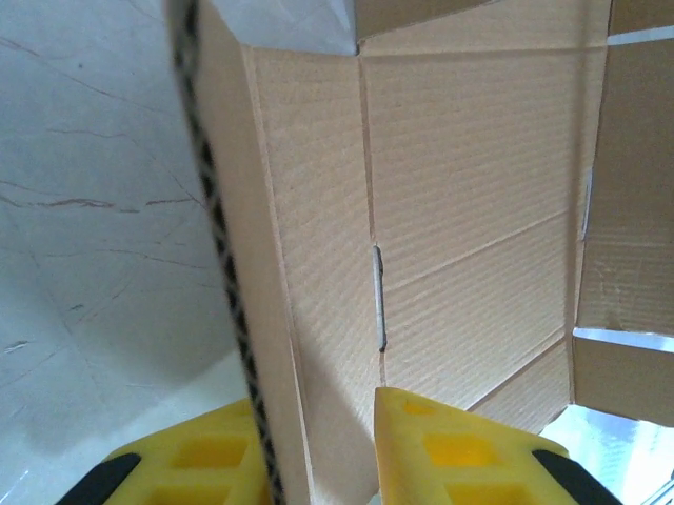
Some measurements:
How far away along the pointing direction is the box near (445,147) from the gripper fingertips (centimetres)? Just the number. 7.2
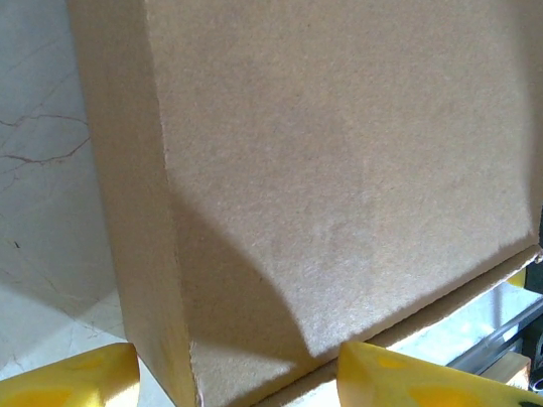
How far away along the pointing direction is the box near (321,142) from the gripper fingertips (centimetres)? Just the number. 1.3
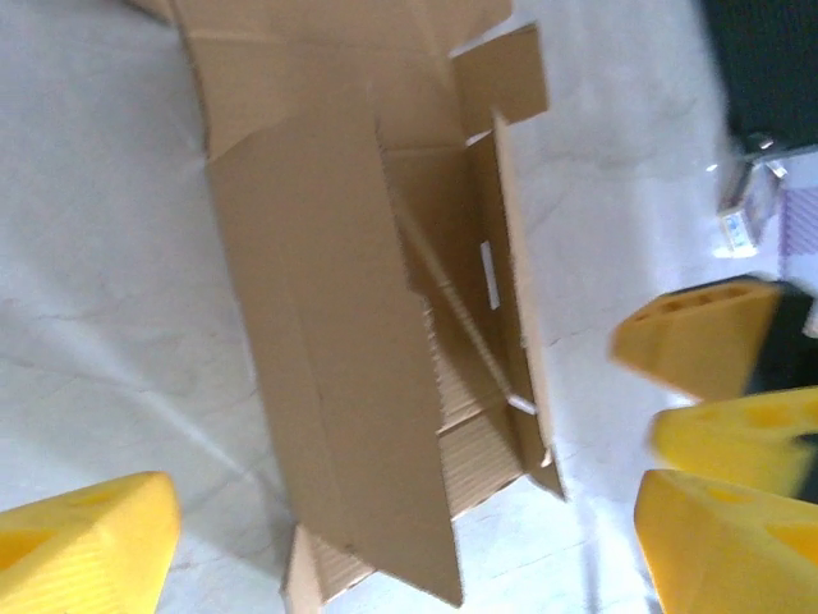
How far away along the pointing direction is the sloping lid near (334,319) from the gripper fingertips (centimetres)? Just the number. 6.6
